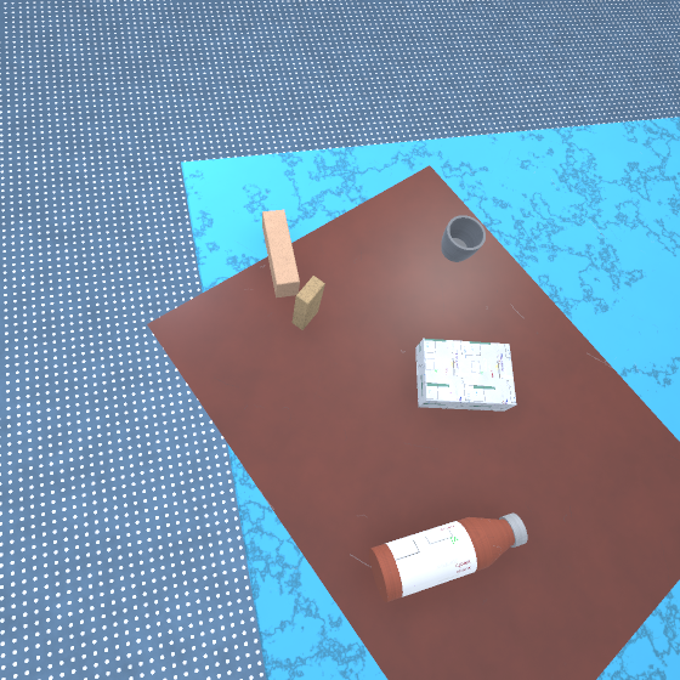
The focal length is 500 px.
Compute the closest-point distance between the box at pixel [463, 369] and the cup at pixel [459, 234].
11 centimeters

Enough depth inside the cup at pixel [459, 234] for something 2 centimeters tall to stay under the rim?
yep

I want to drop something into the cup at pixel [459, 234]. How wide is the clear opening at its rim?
4 centimeters

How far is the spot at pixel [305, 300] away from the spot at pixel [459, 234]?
25 centimeters

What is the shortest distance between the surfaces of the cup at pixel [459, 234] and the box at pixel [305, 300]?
18 centimeters

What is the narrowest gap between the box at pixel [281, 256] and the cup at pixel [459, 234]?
19 centimeters

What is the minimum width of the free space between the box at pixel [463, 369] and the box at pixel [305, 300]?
12 centimeters

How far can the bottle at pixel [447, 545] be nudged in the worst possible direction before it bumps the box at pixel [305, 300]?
24 centimeters

